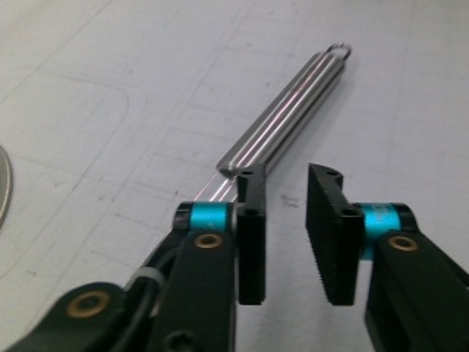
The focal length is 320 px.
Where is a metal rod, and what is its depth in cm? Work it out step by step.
Position in the image: (260, 147)
Opposite edges: (262, 114), (292, 140)
Span in pixels = sqrt((292 - 262)**2 + (140 - 114)**2) = 40 px
Actual span ~ 2.1 cm
Distance = focal length * actual span / span in pixels = 320 * 2.1 / 40 = 16.8 cm
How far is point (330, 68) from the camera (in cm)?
18.3
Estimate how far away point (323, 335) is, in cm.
11.9
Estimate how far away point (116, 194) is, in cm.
16.5
